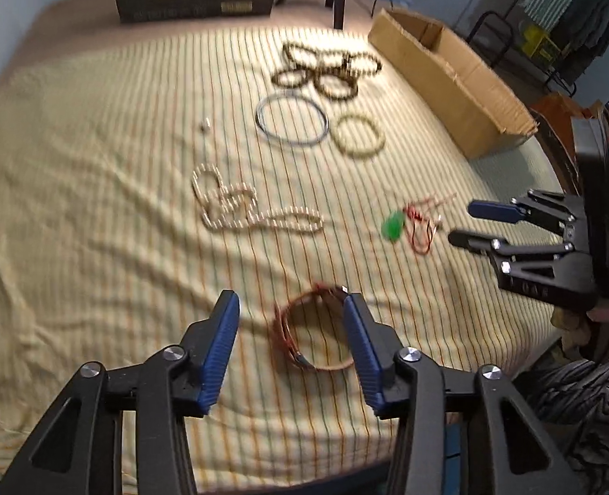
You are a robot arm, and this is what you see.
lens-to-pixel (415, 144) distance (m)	0.280
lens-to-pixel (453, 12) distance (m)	1.382
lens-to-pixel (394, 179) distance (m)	0.253
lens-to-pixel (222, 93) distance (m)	0.241
